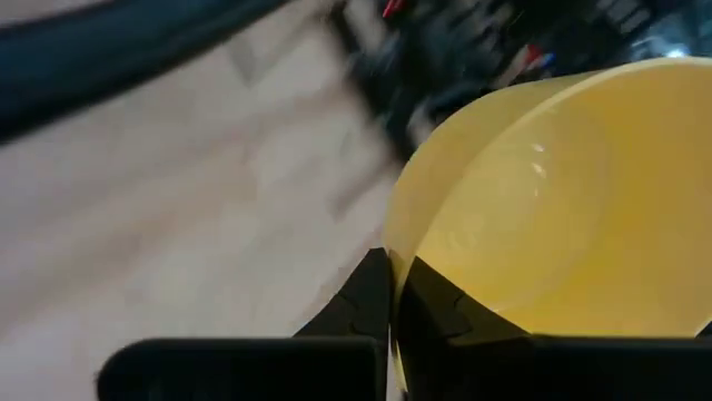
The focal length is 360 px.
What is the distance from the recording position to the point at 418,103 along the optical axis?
0.617 metres

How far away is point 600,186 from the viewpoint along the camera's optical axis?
0.451ft

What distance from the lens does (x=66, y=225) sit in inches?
9.50

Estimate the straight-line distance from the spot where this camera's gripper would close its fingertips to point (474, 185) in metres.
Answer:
0.047

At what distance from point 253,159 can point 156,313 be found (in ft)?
0.580

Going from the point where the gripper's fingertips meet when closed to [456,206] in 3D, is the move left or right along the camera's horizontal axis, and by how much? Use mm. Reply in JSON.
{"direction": "right", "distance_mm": 26}

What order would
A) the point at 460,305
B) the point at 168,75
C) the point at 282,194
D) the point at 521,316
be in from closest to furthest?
1. the point at 460,305
2. the point at 521,316
3. the point at 168,75
4. the point at 282,194

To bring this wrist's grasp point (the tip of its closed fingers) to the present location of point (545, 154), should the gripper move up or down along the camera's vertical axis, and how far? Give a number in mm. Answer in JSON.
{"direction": "up", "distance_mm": 37}

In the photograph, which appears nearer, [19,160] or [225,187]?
[19,160]

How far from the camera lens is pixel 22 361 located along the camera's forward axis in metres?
0.208

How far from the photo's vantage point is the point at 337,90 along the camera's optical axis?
544 mm

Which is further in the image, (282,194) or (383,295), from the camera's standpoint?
(282,194)

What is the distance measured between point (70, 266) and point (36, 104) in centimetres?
11.6

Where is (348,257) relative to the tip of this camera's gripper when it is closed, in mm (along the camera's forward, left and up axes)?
(348, 22, -49)

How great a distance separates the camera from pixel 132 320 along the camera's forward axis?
25.6 centimetres

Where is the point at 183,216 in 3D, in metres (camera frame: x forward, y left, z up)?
(0.306, 0.149, -0.011)

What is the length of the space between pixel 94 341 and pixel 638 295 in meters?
0.303

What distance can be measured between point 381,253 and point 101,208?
0.251 metres

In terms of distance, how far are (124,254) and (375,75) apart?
0.477 metres

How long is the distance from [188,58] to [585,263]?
0.374m

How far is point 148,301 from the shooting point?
267 millimetres

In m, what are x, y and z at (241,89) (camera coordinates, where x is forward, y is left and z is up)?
(0.397, 0.129, 0.126)

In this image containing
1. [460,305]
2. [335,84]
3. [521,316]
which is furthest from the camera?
[335,84]

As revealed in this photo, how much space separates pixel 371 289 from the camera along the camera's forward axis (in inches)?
3.03

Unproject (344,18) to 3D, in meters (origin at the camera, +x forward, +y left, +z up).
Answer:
(0.592, 0.023, 0.307)

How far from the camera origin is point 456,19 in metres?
0.553

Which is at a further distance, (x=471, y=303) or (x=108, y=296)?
(x=108, y=296)
